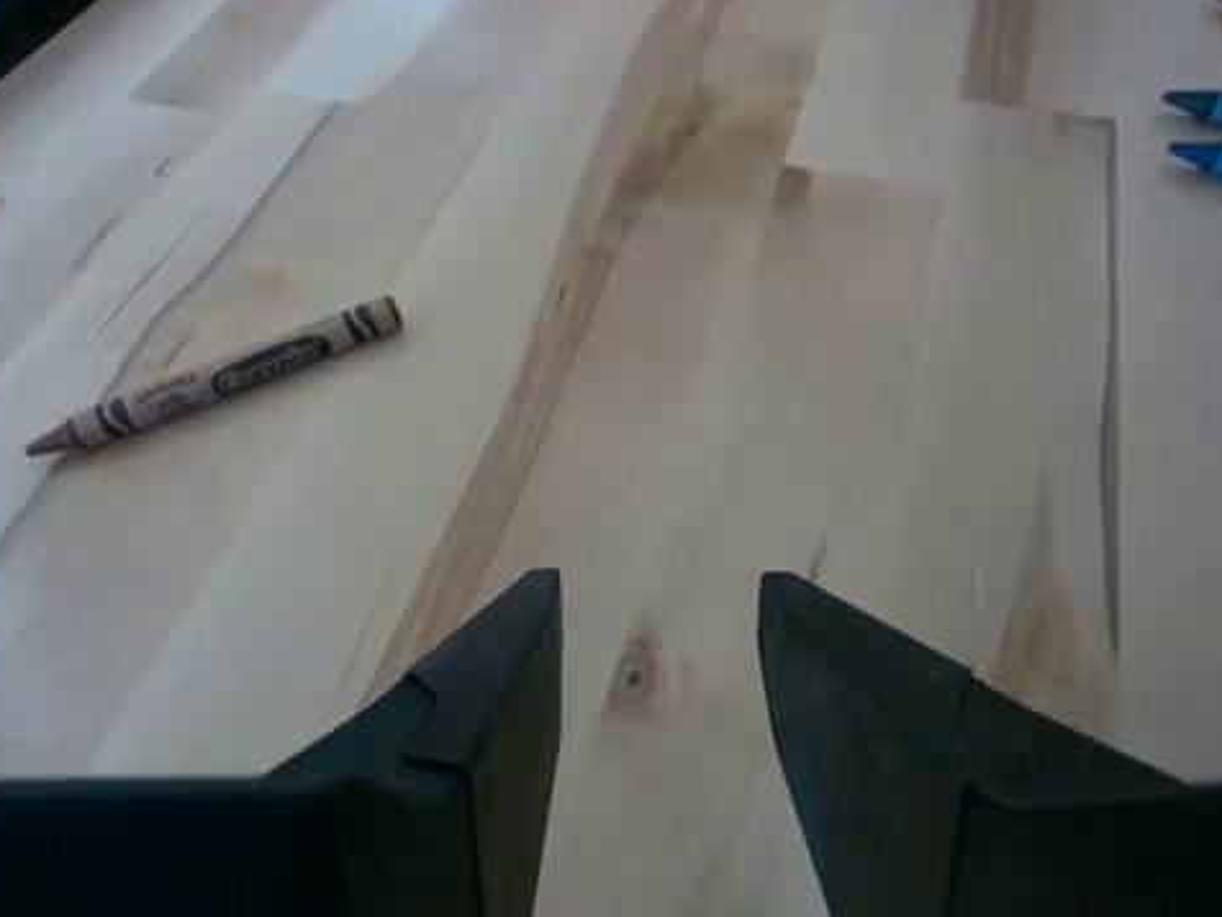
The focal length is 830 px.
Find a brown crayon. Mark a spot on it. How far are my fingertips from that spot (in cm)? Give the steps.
Where the fingertips would meet: pixel (664, 608), depth: about 11.0 cm
Brown crayon: pixel (173, 399), depth: about 19.7 cm
Ahead = object depth - fingertip depth = 19.7 - 11.0 = 8.7 cm
Right of the fingertips: about -10.8 cm
Down from the fingertips: about -3.4 cm
Total distance = sqrt(ahead^2 + right^2 + down^2) = sqrt(8.7^2 + (-10.8)^2 + (-3.4)^2) = 14.3 cm
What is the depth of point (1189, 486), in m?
0.17
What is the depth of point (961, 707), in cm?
6.9
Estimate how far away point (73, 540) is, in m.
0.18
